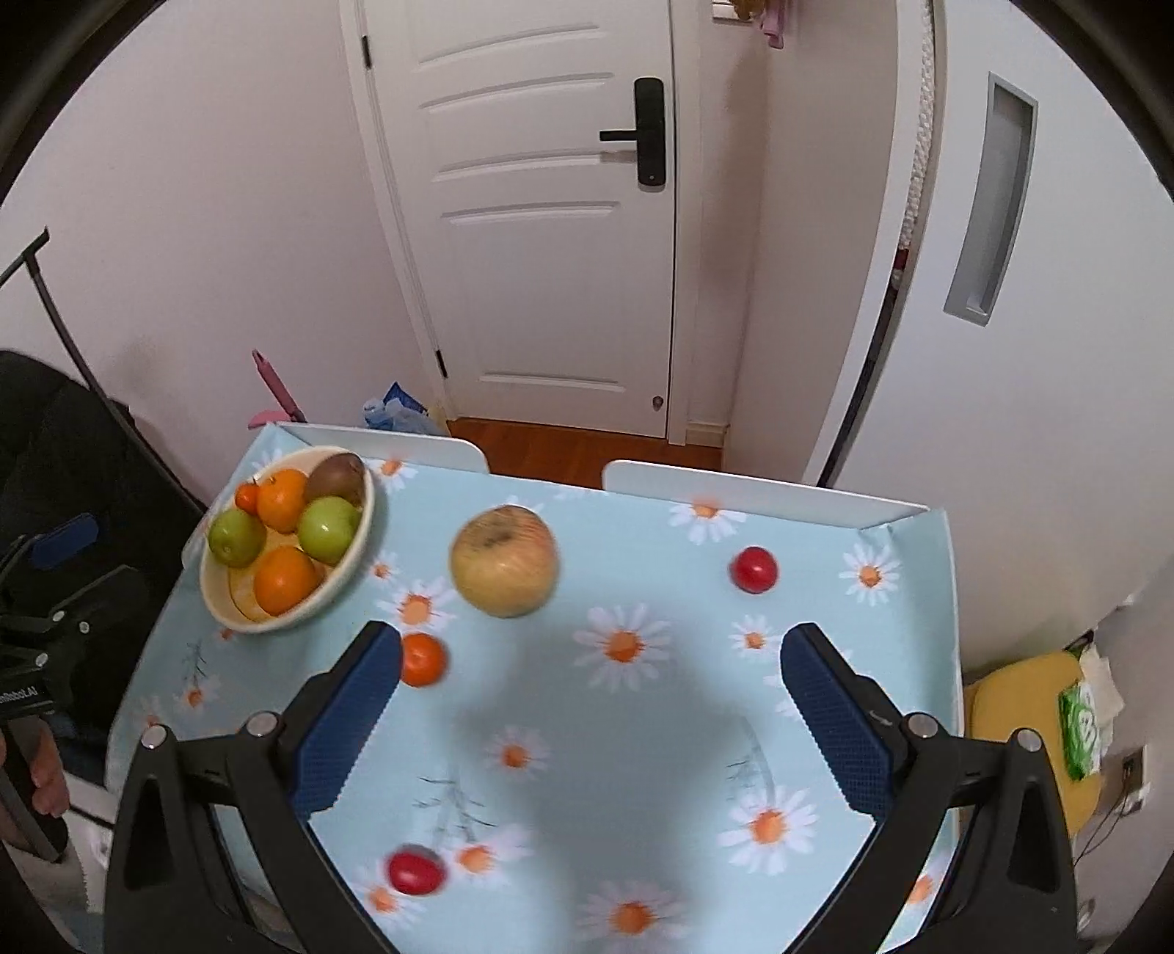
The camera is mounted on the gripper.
Using only one horizontal arrow key, which one, left or right, walks a crosshair from the green apple @ 328,525 onto the red fruit @ 752,571? Return JSON. -> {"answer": "right"}
If x increases rightward in the image, is the image x of the red fruit @ 752,571 minus the image x of the yellowish apple @ 503,558 negative or positive? Return JSON. -> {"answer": "positive"}
Would the green apple @ 328,525 have to move rightward in the picture to reach its centre? Return JSON. -> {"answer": "yes"}
